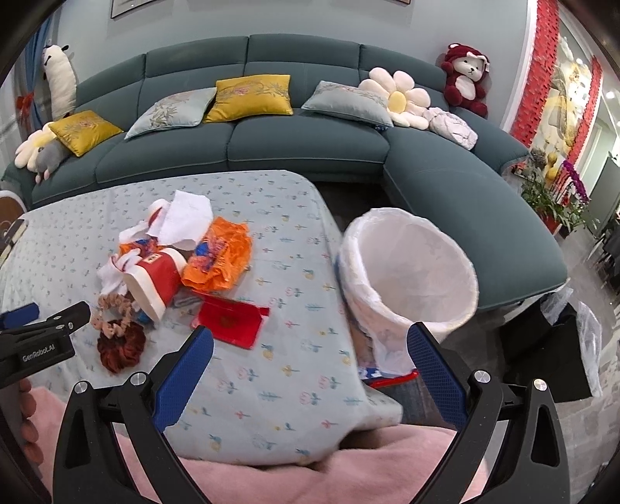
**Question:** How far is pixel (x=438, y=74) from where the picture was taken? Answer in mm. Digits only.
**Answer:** 1173

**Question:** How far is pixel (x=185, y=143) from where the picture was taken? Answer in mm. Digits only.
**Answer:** 820

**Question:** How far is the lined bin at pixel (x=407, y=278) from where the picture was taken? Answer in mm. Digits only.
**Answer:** 526

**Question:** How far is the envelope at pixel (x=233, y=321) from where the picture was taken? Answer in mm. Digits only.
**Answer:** 299

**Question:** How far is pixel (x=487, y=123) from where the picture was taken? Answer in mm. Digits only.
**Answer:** 1108

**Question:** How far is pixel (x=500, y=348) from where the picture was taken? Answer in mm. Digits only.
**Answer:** 758

